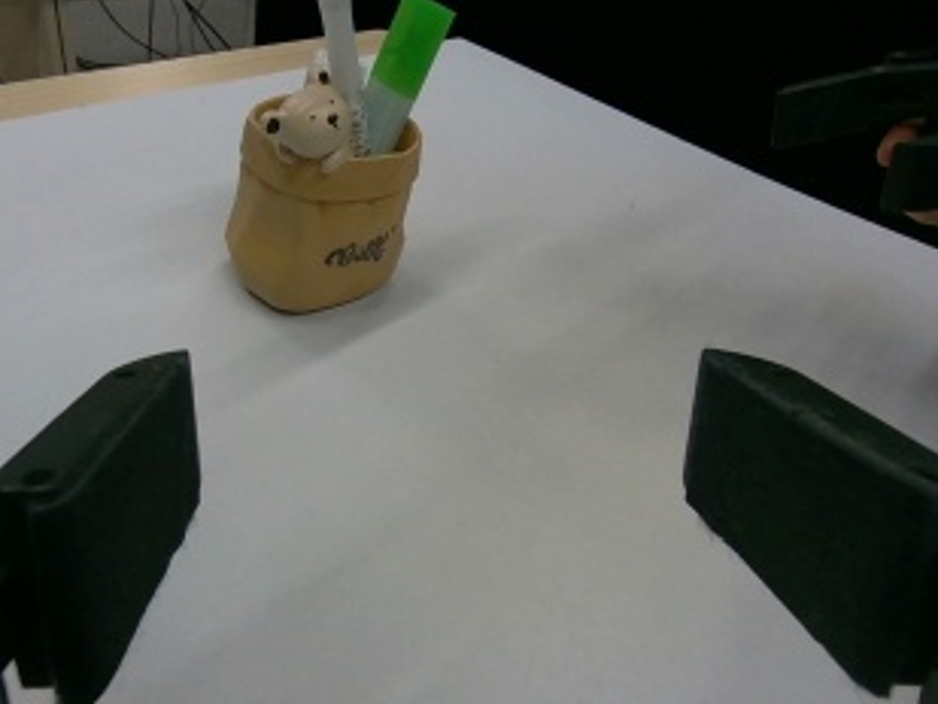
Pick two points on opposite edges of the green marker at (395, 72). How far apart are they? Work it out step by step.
Actual size ~ 2.3 cm
Edge pixels: (374, 63), (421, 84)
Size in pixels = sqrt((421 - 374)**2 + (84 - 63)**2) = 51 px
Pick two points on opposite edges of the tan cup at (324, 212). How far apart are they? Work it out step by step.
Actual size ~ 7.3 cm
Edge pixels: (237, 196), (401, 227)
Size in pixels = sqrt((401 - 237)**2 + (227 - 196)**2) = 167 px
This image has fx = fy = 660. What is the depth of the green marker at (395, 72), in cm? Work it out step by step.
Distance from the camera = focal length * actual size / size in pixels = 660 * 2.3 / 51 = 29.8 cm
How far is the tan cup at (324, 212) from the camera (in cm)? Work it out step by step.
Distance from the camera = focal length * actual size / size in pixels = 660 * 7.3 / 167 = 28.9 cm
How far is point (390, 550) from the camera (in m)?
0.223
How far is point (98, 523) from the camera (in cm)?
6.9
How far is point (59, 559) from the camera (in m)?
0.065
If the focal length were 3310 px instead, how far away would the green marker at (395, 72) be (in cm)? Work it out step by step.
Distance from the camera = focal length * actual size / size in pixels = 3310 * 2.3 / 51 = 149.3 cm
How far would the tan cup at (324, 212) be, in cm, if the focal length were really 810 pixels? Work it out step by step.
Distance from the camera = focal length * actual size / size in pixels = 810 * 7.3 / 167 = 35.4 cm
